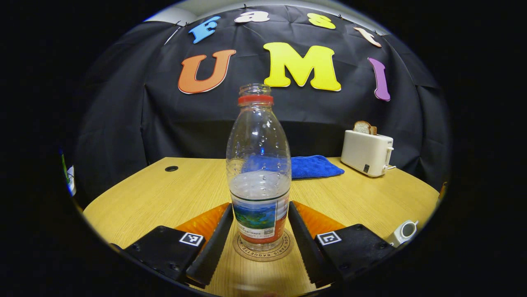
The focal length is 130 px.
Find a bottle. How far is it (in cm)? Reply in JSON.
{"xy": [258, 155], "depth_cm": 9.8}
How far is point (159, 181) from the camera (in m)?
0.292
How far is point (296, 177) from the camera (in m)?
0.354
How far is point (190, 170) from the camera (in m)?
0.402
